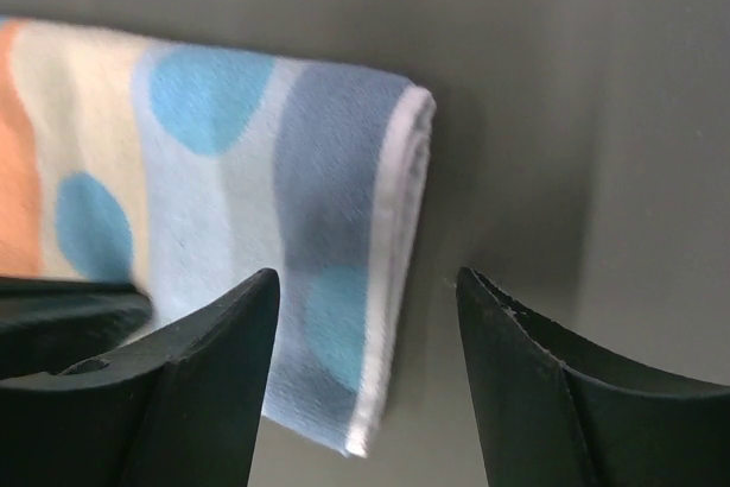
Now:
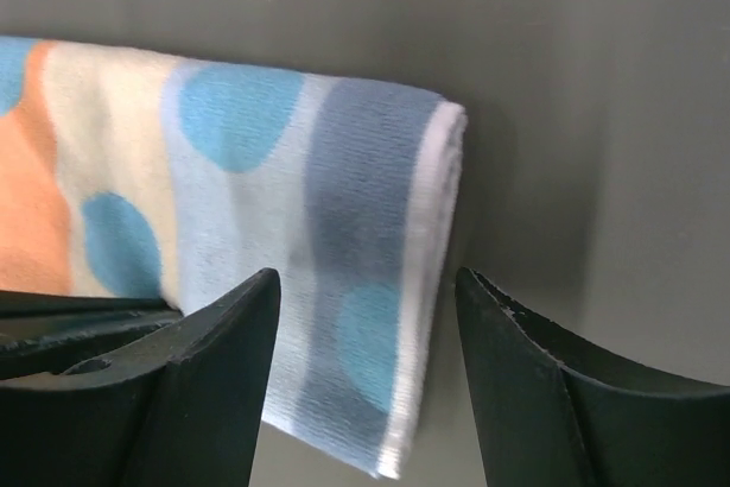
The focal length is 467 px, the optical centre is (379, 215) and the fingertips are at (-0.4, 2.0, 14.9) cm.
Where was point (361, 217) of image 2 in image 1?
[329, 202]
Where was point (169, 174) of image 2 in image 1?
[140, 155]
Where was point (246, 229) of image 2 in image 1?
[217, 213]
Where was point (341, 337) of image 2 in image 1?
[310, 319]
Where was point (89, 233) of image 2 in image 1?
[59, 214]
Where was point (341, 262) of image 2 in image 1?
[310, 245]
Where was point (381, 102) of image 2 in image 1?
[350, 87]
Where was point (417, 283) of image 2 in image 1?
[384, 265]
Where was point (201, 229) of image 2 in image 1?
[172, 212]
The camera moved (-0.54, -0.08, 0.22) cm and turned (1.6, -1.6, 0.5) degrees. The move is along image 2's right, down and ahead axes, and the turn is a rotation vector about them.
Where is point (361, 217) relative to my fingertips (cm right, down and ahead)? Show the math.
Same point in image 1: (329, 202)
Lens distortion: small
With the camera's turn undone = (329, 202) rotated by (-1.6, 1.6, -0.5) degrees = (342, 215)
Disparity in x = 342 - 361 = -19 px
Pixels from centre = 342 - 379 = -37 px
Depth = (focal length * move right - pixels from centre * move ahead) / disparity = (467 * (-0.54) - (-37) * 0.22) / (-19) = (-252.18 - (-8.14)) / (-19) = -244.04 / (-19) = 12.8 cm
Right of the camera = (x - centre x) * depth / focal length = (361 - 379) * 12.8 / 467 = -0.5 cm
Down from the camera = (y - centre y) * depth / focal length = (217 - 215) * 12.8 / 467 = 0.1 cm
From the fingertips = (right, down, depth) - fingertips = (-0.5, 0.1, 12.8) - (-0.4, 2.0, 14.9) = (-0.1, -1.9, -2.1) cm
Between the fingers? no
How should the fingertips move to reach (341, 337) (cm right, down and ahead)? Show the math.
Same point in image 1: (310, 319)
Lens distortion: small
With the camera's turn undone = (310, 319) rotated by (-1.6, 1.6, -0.5) degrees = (324, 333)
Disparity in x = 324 - 341 = -17 px
Pixels from centre = 324 - 379 = -55 px
Depth = (focal length * move right - pixels from centre * move ahead) / disparity = (467 * (-0.54) - (-55) * 0.22) / (-17) = (-252.18 - (-12.1)) / (-17) = -240.08 / (-17) = 14.1 cm
Right of the camera = (x - centre x) * depth / focal length = (341 - 379) * 14.1 / 467 = -1.1 cm
Down from the camera = (y - centre y) * depth / focal length = (337 - 215) * 14.1 / 467 = 3.7 cm
From the fingertips = (right, down, depth) - fingertips = (-1.1, 3.7, 14.1) - (-0.4, 2.0, 14.9) = (-0.7, 1.7, -0.8) cm
Between the fingers? yes
